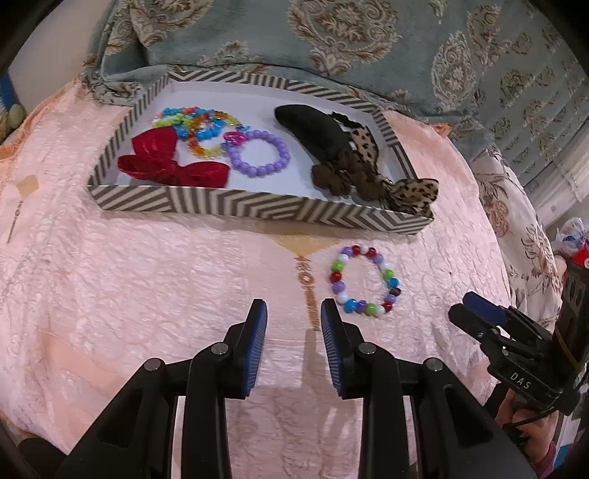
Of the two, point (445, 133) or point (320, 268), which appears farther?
point (445, 133)

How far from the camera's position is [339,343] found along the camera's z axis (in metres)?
0.083

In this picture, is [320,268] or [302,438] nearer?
[302,438]

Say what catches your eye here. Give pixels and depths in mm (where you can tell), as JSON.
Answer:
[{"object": "bedspread", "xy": [148, 280], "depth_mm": 139}, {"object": "shallow chevron-striped cardboard tray", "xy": [257, 212], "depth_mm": 177}, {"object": "multicoloured round-bead bracelet", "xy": [364, 282]}]

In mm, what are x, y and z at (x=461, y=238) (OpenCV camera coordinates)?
(245, -13, 268)

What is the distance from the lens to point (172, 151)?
6.70 inches

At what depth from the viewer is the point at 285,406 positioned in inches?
4.94

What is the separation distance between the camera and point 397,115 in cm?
32.8

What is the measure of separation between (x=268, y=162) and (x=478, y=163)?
0.539m

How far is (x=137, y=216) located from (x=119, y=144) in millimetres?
87

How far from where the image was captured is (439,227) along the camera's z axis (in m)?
0.260

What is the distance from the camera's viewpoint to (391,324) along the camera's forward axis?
175mm

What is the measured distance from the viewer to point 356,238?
21.0 centimetres

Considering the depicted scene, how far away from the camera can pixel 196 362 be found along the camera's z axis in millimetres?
67

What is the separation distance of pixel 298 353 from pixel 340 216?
11.4 cm

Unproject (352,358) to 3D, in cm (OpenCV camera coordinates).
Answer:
(2.1, 4.0, 7.3)

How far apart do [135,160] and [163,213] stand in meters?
0.053

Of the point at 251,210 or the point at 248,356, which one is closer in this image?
the point at 248,356
